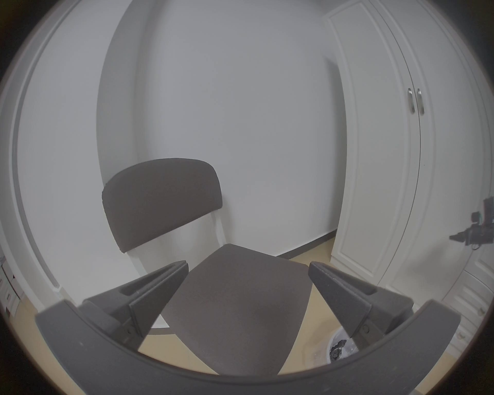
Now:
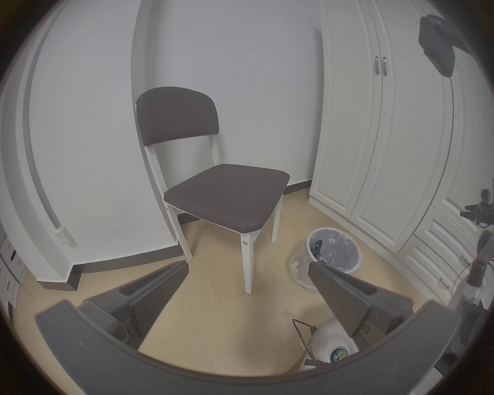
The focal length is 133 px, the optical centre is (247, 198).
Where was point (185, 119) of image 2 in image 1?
[174, 207]
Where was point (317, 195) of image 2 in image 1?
[340, 257]
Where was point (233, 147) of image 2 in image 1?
[243, 214]
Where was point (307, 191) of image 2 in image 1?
[328, 249]
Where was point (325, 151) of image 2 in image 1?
[351, 209]
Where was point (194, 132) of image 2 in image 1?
[189, 219]
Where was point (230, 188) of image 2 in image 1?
[235, 312]
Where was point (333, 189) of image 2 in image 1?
[360, 253]
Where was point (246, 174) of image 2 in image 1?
[257, 275]
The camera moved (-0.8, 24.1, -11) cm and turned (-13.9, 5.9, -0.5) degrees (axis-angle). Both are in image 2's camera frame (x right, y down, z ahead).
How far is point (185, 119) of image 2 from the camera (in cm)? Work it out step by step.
Same point in image 1: (174, 207)
Lens distortion: too large to triangulate
Depth by eye: about 43.4 cm
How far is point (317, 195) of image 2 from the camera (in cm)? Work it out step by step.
Same point in image 1: (340, 257)
Lens distortion: too large to triangulate
Depth by eye: about 101.1 cm
